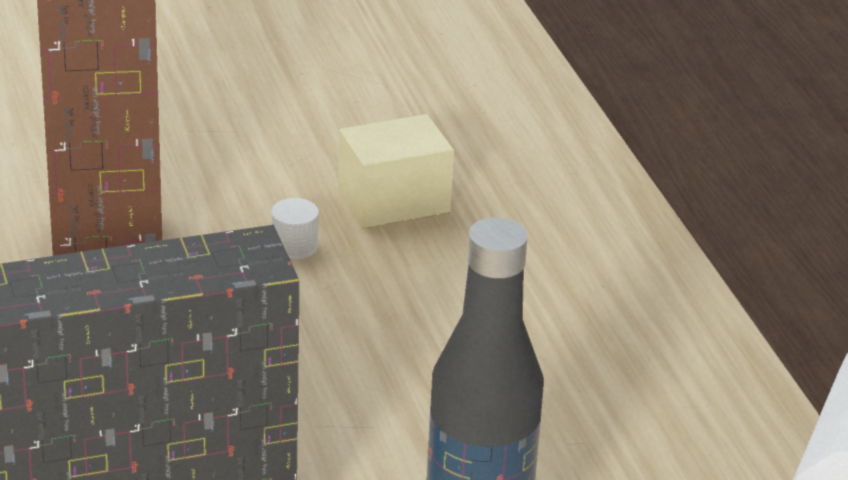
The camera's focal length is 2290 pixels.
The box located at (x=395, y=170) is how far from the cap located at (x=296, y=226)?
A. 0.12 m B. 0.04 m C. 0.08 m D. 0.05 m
C.
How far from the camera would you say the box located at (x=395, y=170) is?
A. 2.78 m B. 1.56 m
B.
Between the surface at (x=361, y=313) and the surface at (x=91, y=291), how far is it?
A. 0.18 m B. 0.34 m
B.
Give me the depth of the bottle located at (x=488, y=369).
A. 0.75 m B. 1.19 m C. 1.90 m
B.
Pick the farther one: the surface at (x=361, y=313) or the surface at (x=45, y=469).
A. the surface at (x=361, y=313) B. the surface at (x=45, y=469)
A.
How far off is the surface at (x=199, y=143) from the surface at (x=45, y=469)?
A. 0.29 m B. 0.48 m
B.
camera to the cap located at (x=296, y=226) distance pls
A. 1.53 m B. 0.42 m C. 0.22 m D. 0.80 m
A.
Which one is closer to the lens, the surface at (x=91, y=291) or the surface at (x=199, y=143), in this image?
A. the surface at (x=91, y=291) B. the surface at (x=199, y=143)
A.
